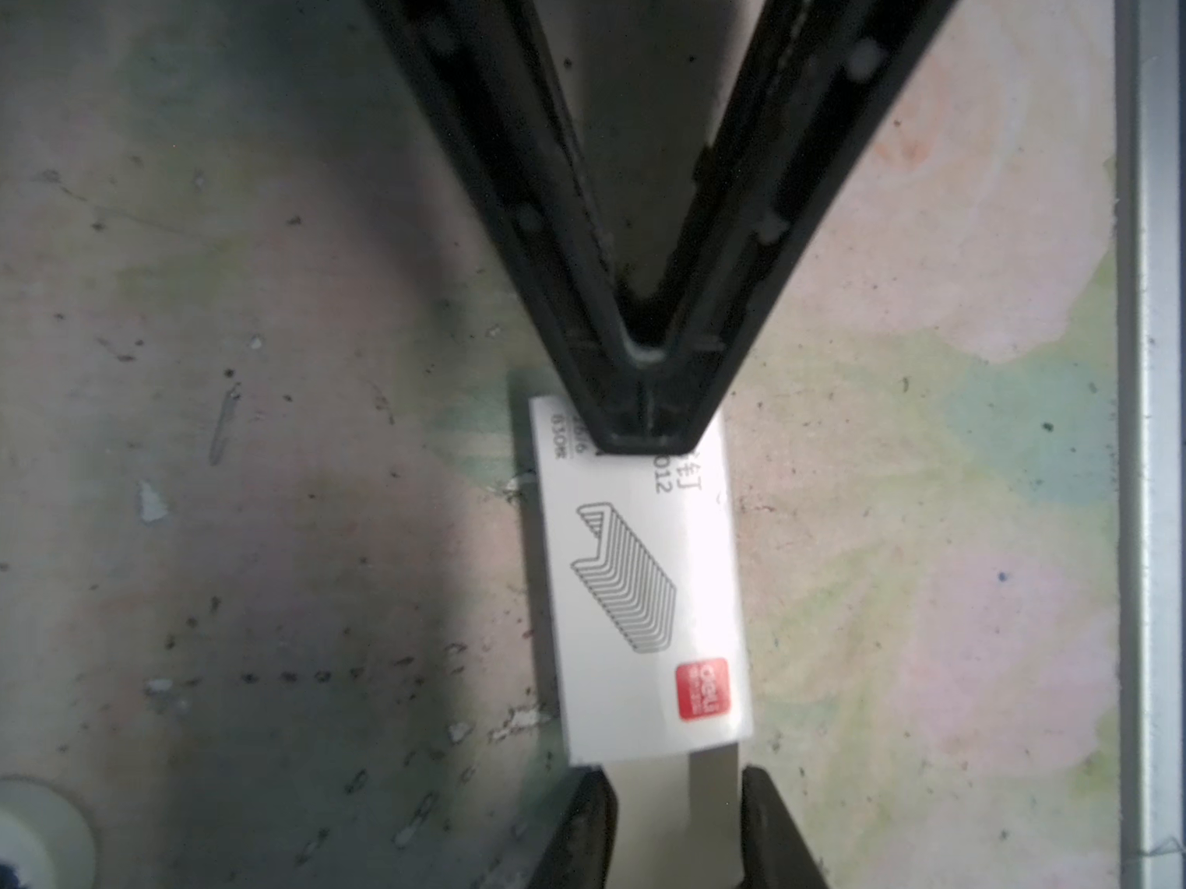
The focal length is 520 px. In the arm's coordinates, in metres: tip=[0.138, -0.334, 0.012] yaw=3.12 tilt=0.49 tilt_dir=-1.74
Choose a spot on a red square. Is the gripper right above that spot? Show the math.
Red square: pixel (703, 688)
Spot straight below the gripper: (666, 794)
Error right in the image ≈ 0.005 m
Error up in the image ≈ 0.022 m
Image right, in the arm's axes = (cos(yaw), sin(yaw)) = (cos(3.12), sin(3.12)) = (-1.000, 0.022)
Image up, in the arm's axes = (-sin(yaw), cos(yaw)) = (-0.022, -1.000)
Move = error right · image right + error up · image up = 0.005 · (-1.000, 0.022) + 0.022 · (-0.022, -1.000) = (-0.005, -0.022) m
Goal = tip + move = (0.138, -0.334) + (-0.005, -0.022) = (0.133, -0.356) m
Length of the move = √((-0.005)² + (-0.022)²) = 0.023 m
Lined up (within 0.02 m)? 0.023 ≥ 0.02, so no
